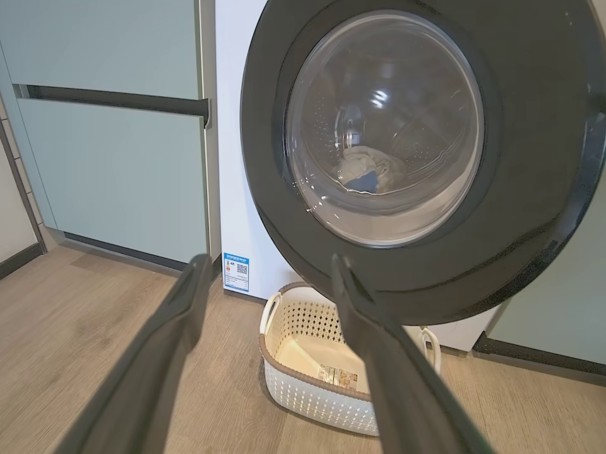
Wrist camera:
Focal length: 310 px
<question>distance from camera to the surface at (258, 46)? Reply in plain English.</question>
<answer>Measured from the camera, the surface at (258, 46) is 46.6 centimetres away.</answer>
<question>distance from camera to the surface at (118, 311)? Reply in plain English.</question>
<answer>Measured from the camera, the surface at (118, 311) is 72.5 centimetres away.</answer>
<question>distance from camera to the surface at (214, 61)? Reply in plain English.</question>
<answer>Measured from the camera, the surface at (214, 61) is 51.8 centimetres away.</answer>
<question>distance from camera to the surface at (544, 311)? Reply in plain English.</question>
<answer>Measured from the camera, the surface at (544, 311) is 61.5 centimetres away.</answer>
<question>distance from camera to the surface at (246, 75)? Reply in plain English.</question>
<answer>Measured from the camera, the surface at (246, 75) is 48.6 centimetres away.</answer>
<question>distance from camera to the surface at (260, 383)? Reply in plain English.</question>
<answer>Measured from the camera, the surface at (260, 383) is 61.7 centimetres away.</answer>
